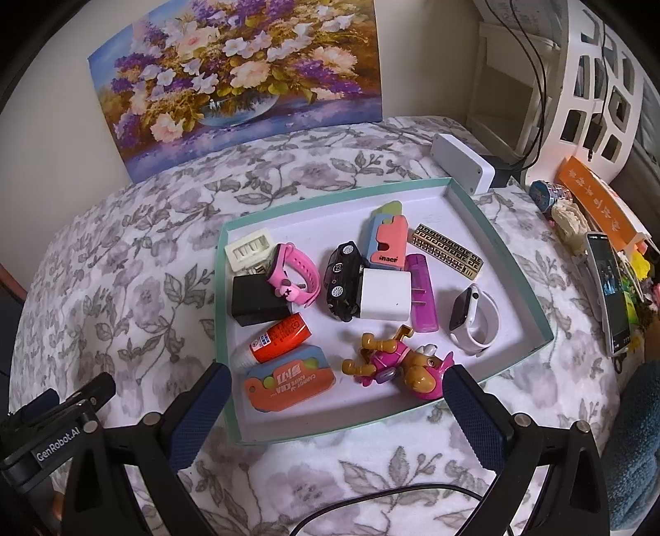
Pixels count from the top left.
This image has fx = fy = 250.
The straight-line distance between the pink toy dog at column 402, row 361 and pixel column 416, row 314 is 5 cm.
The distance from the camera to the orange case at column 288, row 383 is 18 cm.
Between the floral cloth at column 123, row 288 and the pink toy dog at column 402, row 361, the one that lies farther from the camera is the floral cloth.
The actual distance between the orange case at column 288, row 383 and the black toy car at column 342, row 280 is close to 9 cm.
